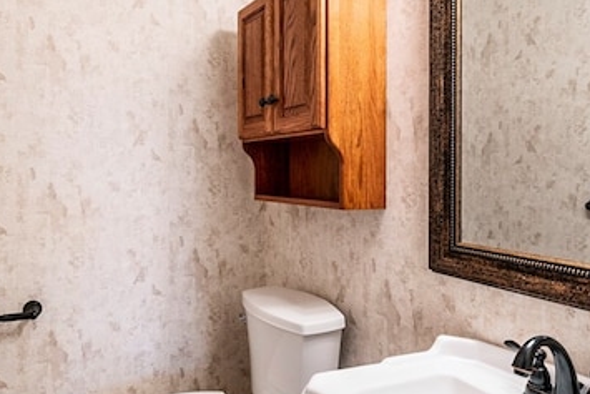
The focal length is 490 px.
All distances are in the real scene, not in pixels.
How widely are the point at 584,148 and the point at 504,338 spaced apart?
1.45 ft

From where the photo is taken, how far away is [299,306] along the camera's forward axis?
1610mm

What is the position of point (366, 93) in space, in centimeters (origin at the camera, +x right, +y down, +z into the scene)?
(20, -29, 140)

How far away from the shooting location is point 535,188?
1101 millimetres

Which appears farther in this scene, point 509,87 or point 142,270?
point 142,270

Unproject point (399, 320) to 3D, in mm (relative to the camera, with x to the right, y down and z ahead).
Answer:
(287, 346, 1409)

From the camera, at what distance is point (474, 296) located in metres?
1.21

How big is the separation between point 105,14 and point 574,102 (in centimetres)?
151

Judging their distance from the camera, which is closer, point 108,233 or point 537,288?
point 537,288

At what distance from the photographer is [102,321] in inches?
68.4

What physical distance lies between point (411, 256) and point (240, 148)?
0.93m

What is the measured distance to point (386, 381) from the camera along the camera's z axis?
3.43 feet

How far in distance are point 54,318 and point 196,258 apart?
1.86 ft

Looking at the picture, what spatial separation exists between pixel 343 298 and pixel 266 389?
0.40 m

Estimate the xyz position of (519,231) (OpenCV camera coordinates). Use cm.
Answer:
(48, 8, 112)

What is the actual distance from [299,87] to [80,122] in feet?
2.71

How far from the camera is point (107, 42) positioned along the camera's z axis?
5.67ft

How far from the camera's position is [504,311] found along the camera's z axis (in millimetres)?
1147

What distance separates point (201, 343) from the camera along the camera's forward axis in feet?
6.37

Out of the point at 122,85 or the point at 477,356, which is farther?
the point at 122,85

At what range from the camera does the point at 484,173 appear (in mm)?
1195
